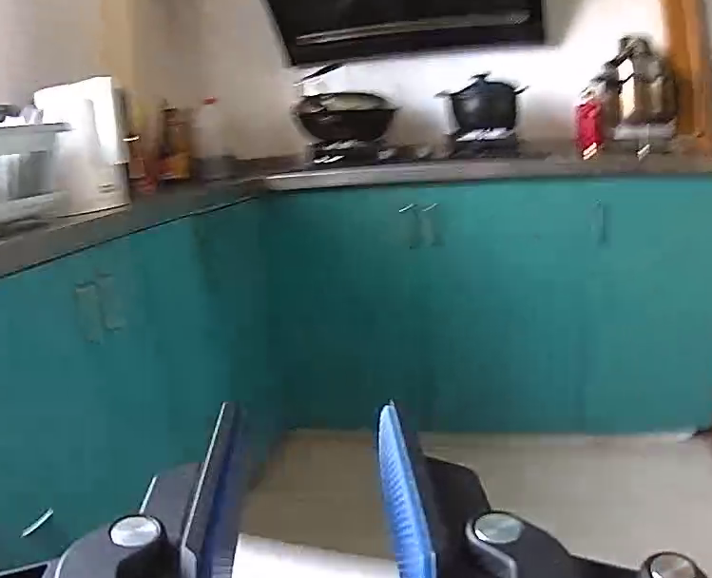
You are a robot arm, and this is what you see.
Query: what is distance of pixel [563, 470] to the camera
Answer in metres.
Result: 1.41
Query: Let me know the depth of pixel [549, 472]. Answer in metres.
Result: 1.40
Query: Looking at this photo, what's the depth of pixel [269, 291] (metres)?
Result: 1.59
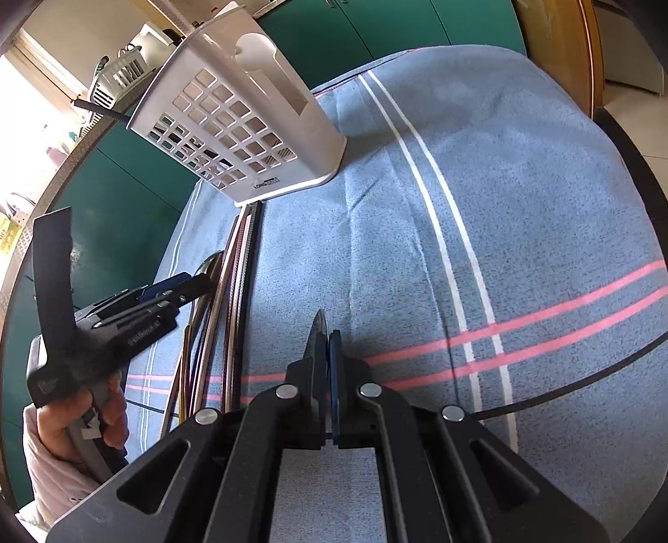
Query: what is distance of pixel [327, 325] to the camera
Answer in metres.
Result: 0.14
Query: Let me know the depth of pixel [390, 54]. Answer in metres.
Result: 0.98
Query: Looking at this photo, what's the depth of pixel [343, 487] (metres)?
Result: 0.09
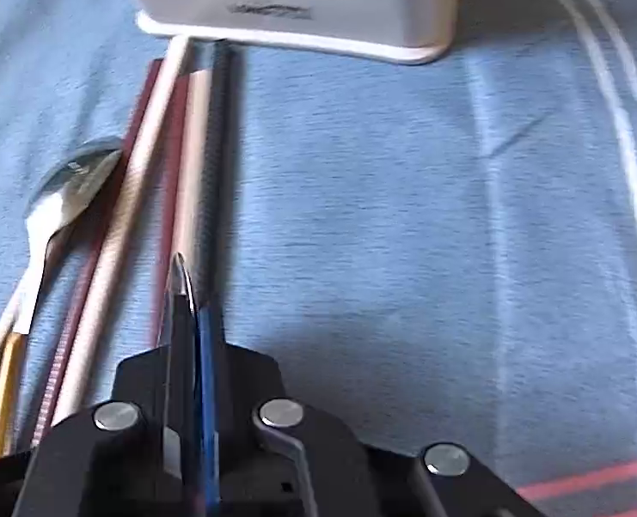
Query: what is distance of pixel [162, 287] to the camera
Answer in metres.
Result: 0.16
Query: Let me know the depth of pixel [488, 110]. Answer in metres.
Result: 0.17
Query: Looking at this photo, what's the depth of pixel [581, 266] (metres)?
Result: 0.15
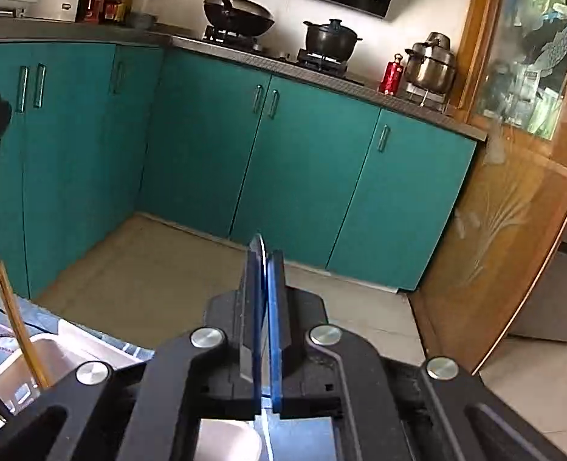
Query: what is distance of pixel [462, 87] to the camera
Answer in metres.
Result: 1.56
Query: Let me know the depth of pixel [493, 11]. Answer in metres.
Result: 1.30
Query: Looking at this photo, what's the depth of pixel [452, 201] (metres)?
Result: 1.39
